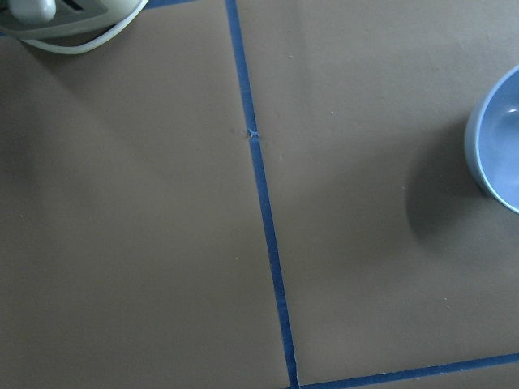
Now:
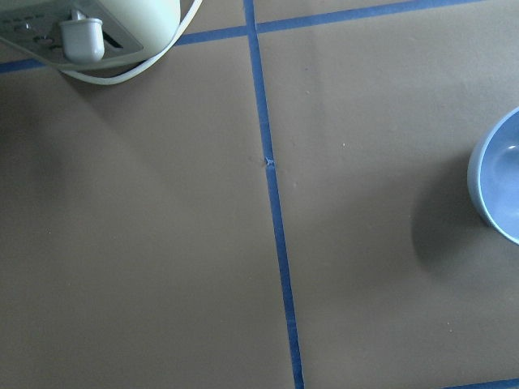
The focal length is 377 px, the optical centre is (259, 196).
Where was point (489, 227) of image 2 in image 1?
[488, 196]
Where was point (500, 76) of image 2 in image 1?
[498, 34]
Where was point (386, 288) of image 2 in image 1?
[380, 265]
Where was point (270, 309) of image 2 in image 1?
[258, 291]
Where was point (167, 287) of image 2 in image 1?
[149, 270]
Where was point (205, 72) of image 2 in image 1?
[180, 37]
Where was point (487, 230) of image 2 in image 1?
[486, 200]
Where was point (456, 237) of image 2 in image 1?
[452, 209]
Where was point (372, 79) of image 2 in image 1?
[361, 40]
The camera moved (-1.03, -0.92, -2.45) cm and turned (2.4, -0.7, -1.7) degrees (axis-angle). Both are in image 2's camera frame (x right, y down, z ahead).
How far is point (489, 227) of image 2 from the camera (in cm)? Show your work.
Same point in image 1: (488, 196)
Lens distortion: small
With the camera's turn undone = (488, 196) rotated by (-2.4, 0.7, 1.7) degrees = (494, 219)
Disparity in y = 219 - 227 = -8 px, too small to triangulate
Estimated depth: about 38.4 cm
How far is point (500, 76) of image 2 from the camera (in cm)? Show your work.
Same point in image 1: (498, 34)
Lens distortion: small
With the camera's turn undone = (498, 34) rotated by (-2.4, 0.7, 1.7) degrees = (505, 58)
Disparity in y = 58 - 76 = -18 px
Pixels from centre = 58 - 196 = -138 px
Depth = (focal length * move down - pixels from centre * move ahead) / disparity = (377 * (-0.92) - (-138) * (-2.45)) / (-18) = (-346.84 - 338.1) / (-18) = -684.94 / (-18) = 38.1 cm
